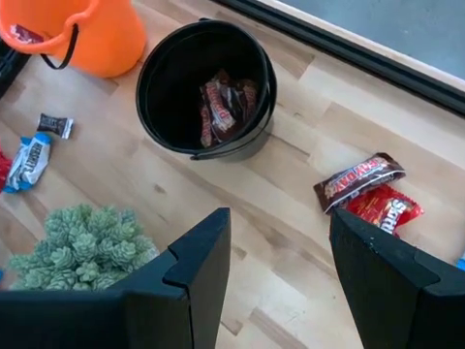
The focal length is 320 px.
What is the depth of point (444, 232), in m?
0.34
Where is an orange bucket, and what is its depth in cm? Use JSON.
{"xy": [87, 32], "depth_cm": 37.1}
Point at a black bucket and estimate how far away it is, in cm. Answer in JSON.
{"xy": [209, 47], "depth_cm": 36.4}
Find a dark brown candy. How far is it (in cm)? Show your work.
Pixel: (380, 170)
Opposite edges: (318, 198), (396, 162)
Size in pixels = √((396 − 318)² + (198 − 162)²) = 86 px
Physical size ≈ 9.6 cm
Depth = focal length × physical size ÷ size in pixels = 320 × 9.6 ÷ 86 = 35.7 cm
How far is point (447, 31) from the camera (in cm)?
120.7
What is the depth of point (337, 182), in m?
0.36
